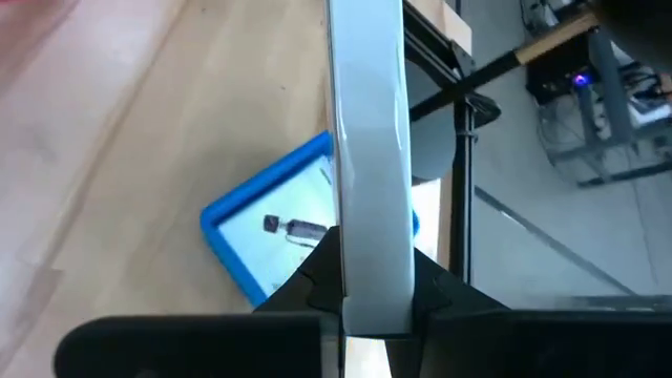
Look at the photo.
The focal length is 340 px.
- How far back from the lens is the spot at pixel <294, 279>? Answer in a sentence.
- The picture puts the spot at pixel <294, 279> at a depth of 7.2 cm.
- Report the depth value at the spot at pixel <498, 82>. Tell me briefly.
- The spot at pixel <498, 82> sits 261.8 cm from the camera.
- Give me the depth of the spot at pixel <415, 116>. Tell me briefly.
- The spot at pixel <415, 116> sits 37.5 cm from the camera.
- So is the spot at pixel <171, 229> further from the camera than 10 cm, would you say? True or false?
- True.
